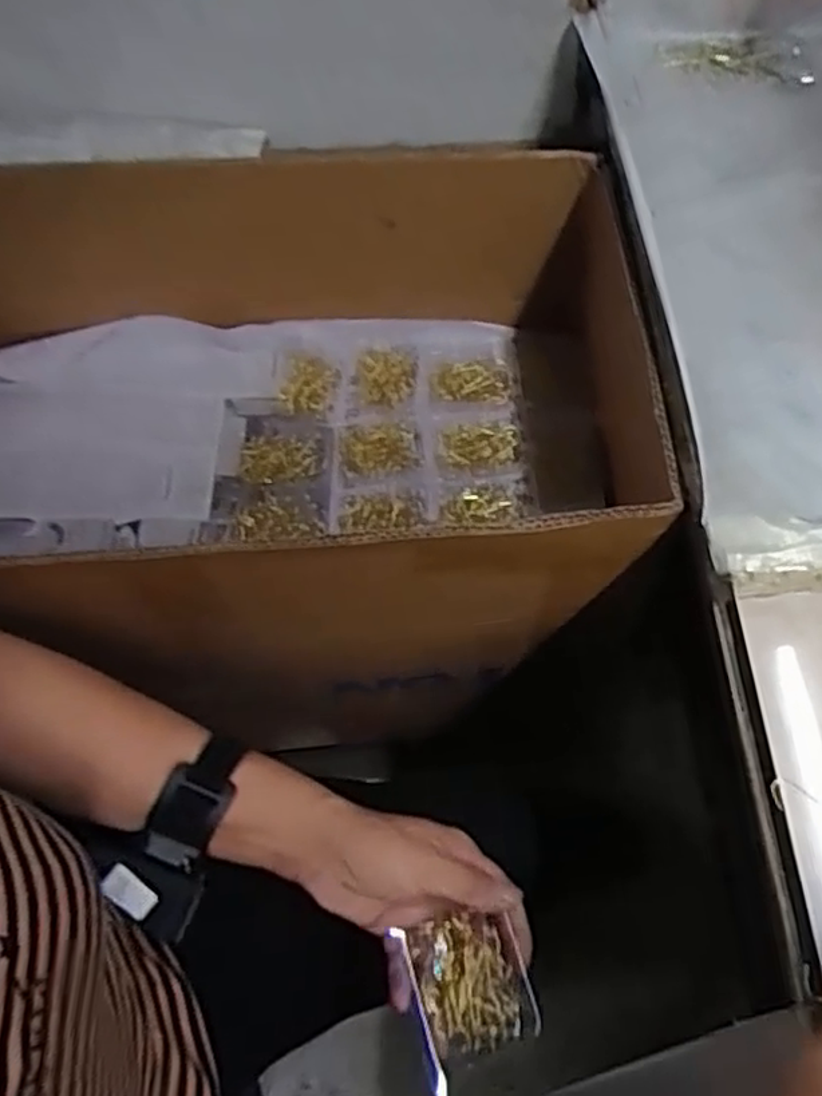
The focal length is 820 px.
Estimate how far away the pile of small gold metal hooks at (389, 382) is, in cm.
73.4
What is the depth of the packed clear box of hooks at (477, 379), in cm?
73.2
